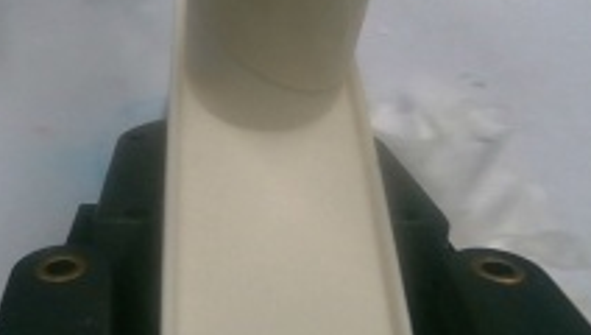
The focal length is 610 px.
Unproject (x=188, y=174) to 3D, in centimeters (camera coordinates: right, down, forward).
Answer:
(-1.5, 0.1, 8.5)

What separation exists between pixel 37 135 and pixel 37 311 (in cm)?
12.5

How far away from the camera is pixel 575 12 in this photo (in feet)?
0.889

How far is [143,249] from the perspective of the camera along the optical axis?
81 millimetres

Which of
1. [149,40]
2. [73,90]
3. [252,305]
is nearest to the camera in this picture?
[252,305]

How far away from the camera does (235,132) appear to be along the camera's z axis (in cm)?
9.1

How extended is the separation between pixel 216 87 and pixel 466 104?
0.487ft

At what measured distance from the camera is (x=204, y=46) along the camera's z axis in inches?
3.60

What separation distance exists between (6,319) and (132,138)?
49 mm

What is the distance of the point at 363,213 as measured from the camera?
0.086m

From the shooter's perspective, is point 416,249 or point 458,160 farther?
point 458,160

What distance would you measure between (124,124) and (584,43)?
0.186 m

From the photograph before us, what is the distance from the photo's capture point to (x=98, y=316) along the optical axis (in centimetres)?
6.3

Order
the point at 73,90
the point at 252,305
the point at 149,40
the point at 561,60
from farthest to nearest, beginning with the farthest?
1. the point at 561,60
2. the point at 149,40
3. the point at 73,90
4. the point at 252,305

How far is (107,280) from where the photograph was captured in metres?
0.069

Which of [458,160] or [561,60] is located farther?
[561,60]

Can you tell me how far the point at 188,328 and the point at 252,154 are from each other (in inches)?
1.11

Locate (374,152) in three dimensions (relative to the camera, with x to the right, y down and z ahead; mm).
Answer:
(11, -2, 92)

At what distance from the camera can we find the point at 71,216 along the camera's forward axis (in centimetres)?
16.1

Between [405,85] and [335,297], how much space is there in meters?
0.156

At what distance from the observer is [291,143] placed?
0.092 m

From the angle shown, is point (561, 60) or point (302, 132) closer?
point (302, 132)

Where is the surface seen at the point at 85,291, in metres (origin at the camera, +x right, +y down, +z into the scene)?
(-0.024, 0.014, 0.066)
